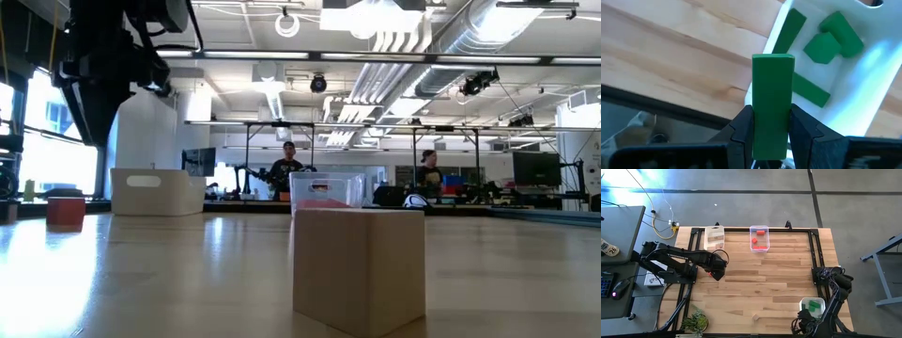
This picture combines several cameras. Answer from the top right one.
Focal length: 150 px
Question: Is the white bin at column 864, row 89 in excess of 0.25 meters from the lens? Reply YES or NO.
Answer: NO

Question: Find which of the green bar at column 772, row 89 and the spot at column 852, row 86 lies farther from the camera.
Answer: spot at column 852, row 86

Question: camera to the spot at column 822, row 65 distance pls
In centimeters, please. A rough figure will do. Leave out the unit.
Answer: 24

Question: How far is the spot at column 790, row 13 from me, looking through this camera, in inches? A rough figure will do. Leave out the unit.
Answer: 8

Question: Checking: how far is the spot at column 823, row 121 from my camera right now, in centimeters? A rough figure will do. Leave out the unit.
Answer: 24

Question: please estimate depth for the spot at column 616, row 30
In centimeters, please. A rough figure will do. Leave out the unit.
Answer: 18

